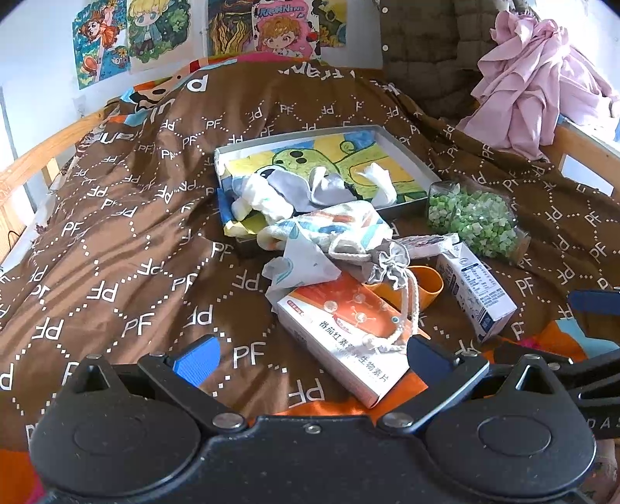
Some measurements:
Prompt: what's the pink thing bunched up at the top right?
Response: a bunched-up piece of pink fabric

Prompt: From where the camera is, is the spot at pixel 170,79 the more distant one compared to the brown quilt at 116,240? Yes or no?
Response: Yes.

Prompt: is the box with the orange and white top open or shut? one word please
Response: shut

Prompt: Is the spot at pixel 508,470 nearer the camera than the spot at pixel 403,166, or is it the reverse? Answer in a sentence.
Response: Weighing the spot at pixel 508,470 against the spot at pixel 403,166 for camera distance, the nearer is the spot at pixel 508,470.

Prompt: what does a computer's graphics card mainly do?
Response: renders images for the display

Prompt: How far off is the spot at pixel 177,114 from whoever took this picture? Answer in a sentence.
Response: The spot at pixel 177,114 lies at roughly 502mm from the camera.

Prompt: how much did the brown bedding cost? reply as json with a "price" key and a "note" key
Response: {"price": null, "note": "can't tell the price from a photo"}

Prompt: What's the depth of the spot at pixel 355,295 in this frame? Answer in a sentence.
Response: The camera is separated from the spot at pixel 355,295 by 271mm.

